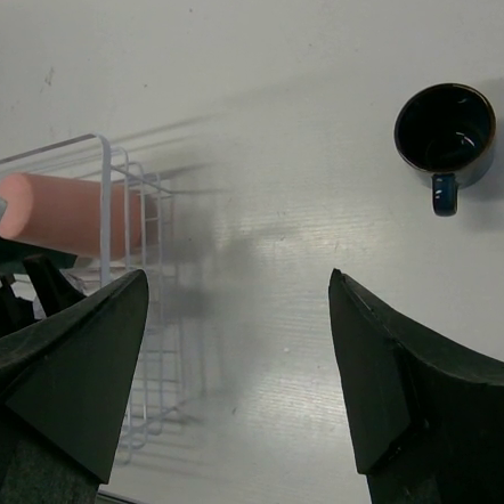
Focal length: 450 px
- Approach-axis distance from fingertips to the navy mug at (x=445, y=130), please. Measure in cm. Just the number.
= 20.6
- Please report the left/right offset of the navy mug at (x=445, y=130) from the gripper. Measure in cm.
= 15.7 right
